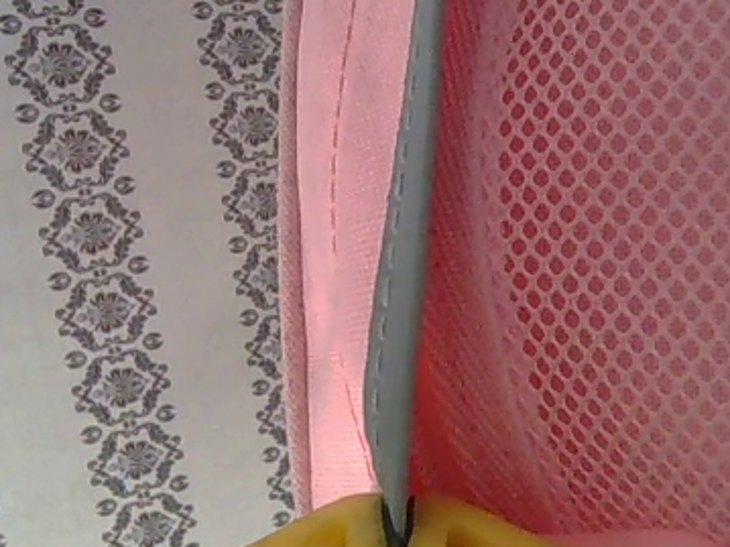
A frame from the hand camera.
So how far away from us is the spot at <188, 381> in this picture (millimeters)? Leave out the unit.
635
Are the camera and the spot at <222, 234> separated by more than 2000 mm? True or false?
False
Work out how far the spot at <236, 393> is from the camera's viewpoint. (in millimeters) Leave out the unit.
654
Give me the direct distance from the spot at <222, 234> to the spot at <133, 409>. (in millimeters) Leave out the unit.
149
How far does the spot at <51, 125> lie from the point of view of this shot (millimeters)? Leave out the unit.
563
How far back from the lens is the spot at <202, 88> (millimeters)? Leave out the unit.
602
